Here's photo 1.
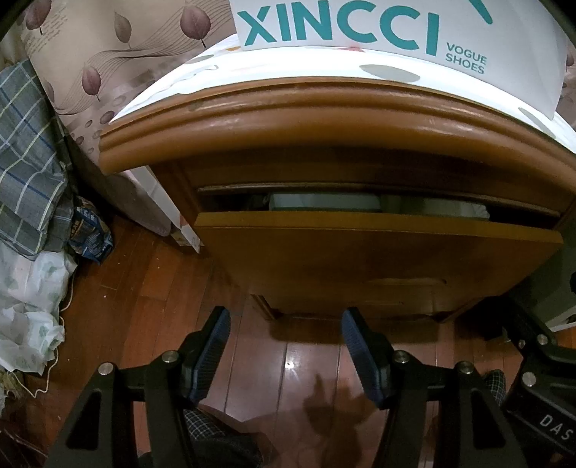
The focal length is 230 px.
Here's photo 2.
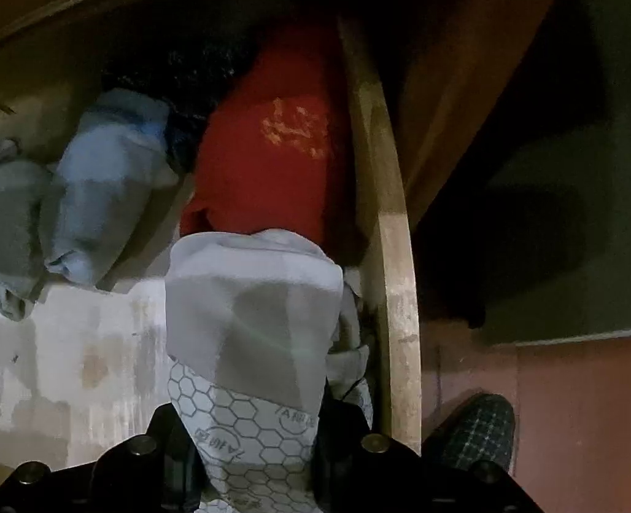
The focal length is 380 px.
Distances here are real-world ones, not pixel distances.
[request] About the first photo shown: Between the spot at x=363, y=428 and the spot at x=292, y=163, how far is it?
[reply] The distance is about 510 mm.
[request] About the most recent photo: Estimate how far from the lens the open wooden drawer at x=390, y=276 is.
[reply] The camera is 112 mm from the open wooden drawer at x=390, y=276.
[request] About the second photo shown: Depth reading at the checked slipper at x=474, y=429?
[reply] That's 357 mm.
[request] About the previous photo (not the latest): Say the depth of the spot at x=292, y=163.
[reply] Approximately 171 mm.
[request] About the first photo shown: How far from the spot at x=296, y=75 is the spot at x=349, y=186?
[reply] About 106 mm, straight-line.
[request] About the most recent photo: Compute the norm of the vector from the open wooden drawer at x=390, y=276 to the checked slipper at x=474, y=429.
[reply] Somewhere around 340 mm.
